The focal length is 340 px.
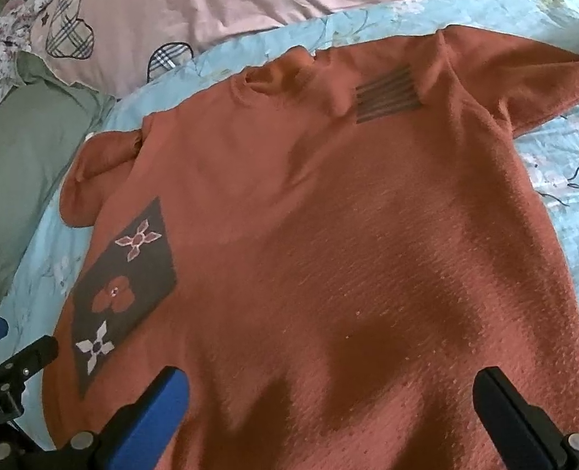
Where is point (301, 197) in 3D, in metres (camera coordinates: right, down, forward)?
(0.010, -0.033, 0.302)

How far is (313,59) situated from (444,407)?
1.513ft

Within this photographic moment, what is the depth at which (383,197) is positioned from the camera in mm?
249

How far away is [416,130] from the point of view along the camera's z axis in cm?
28.0

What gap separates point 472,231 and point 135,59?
2.501ft

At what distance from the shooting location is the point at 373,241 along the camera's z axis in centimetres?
22.5

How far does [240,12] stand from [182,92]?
187 mm

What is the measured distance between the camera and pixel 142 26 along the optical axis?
1.881ft

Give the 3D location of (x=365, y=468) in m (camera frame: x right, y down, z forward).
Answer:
(0.032, 0.106, 0.125)

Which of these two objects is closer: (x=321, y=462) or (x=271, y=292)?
(x=321, y=462)

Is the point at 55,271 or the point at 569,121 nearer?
the point at 569,121

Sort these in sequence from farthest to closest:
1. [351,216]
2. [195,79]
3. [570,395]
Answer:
[195,79], [351,216], [570,395]

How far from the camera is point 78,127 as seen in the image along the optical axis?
2.024 ft

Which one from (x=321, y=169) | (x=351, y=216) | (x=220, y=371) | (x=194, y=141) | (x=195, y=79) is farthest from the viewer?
(x=195, y=79)

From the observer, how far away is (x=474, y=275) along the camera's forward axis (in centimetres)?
16.9

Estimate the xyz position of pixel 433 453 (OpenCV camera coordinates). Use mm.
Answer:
(61, 95, 115)

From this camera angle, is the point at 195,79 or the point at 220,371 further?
the point at 195,79

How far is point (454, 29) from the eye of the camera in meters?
0.327

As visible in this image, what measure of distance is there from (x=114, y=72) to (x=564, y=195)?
2.844ft

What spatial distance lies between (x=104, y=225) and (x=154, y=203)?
87mm

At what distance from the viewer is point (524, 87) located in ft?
0.788

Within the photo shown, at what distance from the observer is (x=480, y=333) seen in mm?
143

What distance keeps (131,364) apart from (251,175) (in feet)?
0.729
